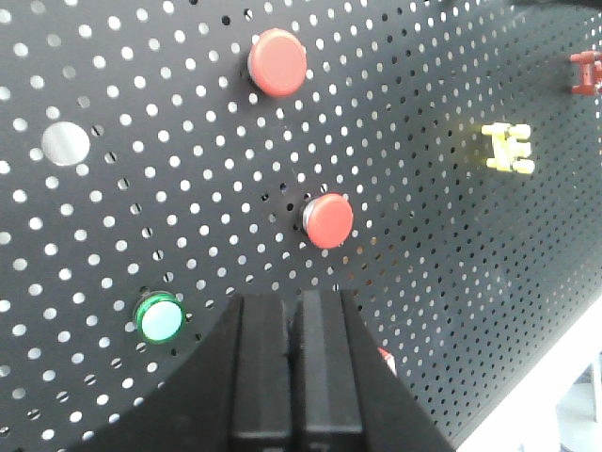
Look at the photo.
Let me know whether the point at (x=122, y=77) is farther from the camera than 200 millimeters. Yep
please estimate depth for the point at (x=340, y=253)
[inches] The camera is 14.0 inches from the point at (x=340, y=253).
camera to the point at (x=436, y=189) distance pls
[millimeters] I'd say 407 millimeters.
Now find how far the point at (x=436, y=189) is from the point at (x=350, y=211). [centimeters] The distance is about 12.2 centimeters.
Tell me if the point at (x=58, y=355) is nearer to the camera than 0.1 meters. Nope
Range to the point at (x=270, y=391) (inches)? 3.1 inches, roughly.
